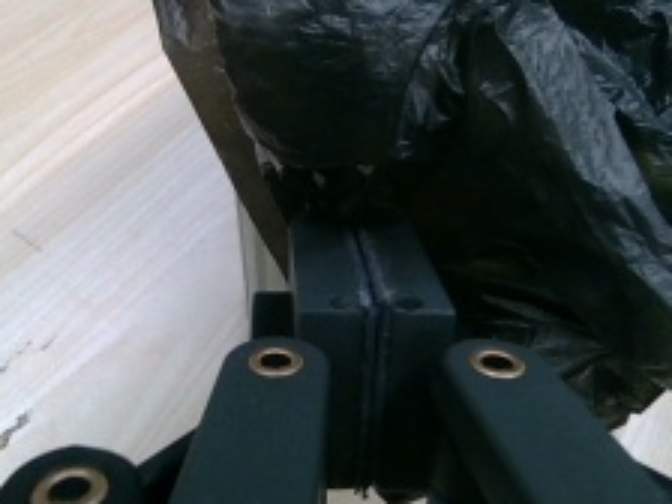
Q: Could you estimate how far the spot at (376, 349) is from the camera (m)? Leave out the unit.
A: 0.083
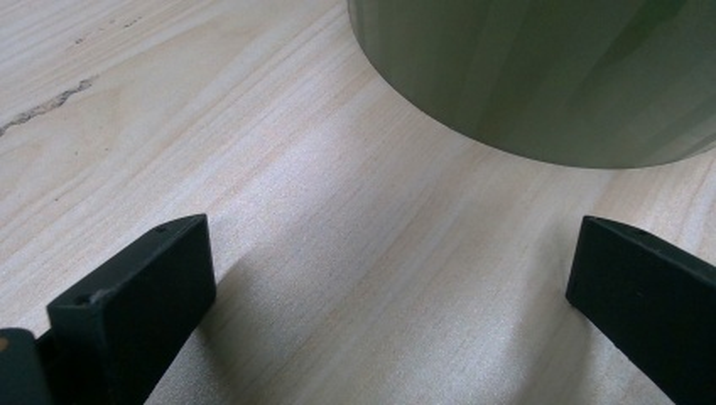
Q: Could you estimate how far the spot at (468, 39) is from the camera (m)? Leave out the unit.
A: 0.092
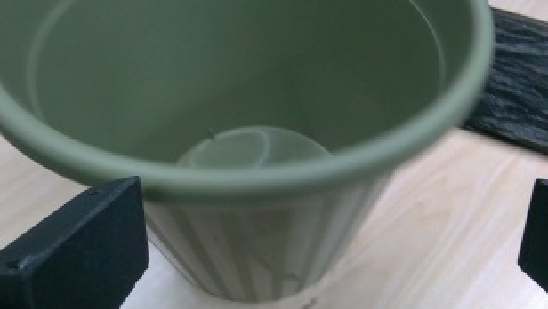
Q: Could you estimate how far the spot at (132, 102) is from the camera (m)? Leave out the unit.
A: 0.281
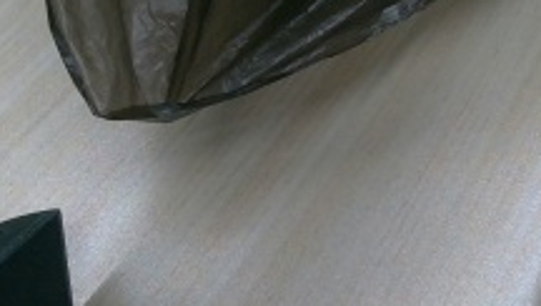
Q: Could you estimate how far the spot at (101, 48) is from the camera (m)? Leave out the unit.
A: 0.076
